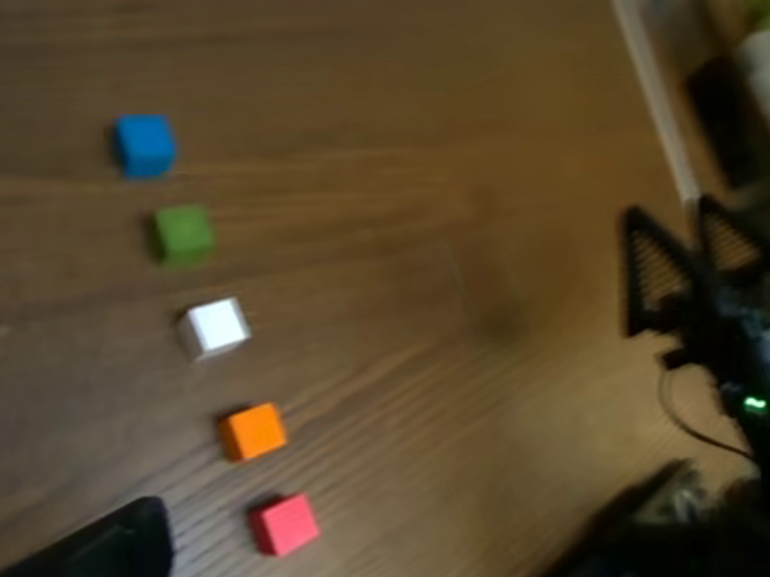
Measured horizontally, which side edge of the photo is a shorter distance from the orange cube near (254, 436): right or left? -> left
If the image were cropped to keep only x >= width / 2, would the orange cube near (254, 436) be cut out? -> yes
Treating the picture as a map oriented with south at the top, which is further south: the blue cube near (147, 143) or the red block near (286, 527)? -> the blue cube
